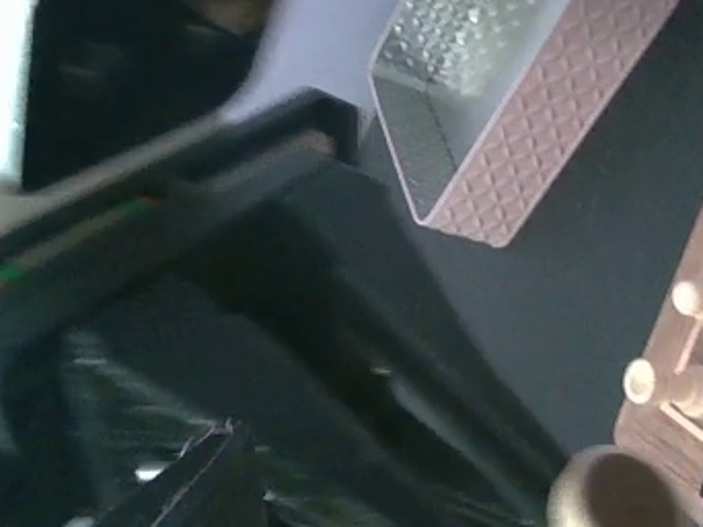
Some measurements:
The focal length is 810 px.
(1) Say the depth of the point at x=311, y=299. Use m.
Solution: 0.139 m.
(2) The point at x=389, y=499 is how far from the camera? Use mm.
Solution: 114 mm.
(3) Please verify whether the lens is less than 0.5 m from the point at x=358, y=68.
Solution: No.
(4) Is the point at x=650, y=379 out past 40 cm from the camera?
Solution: No.
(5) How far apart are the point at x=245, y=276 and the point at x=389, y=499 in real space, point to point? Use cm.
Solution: 4.6 cm.
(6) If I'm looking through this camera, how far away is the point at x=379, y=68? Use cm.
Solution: 52.7 cm.
